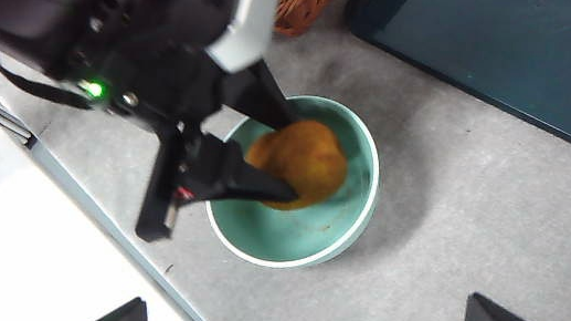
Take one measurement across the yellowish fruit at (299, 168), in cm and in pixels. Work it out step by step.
True span ≈ 5.1 cm
Edges: (284, 129), (314, 204)
Span in the image = √((314 − 284)² + (204 − 129)²) = 81 px
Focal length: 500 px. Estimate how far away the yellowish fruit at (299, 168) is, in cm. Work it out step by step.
Depth = focal length × true span / span in the image = 500 × 5.1 / 81 = 31.5 cm
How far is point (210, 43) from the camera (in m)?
0.195
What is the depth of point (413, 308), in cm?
32.3
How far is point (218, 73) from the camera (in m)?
0.241
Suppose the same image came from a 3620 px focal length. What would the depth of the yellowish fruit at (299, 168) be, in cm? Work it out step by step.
Depth = focal length × true span / span in the image = 3620 × 5.1 / 81 = 227.9 cm
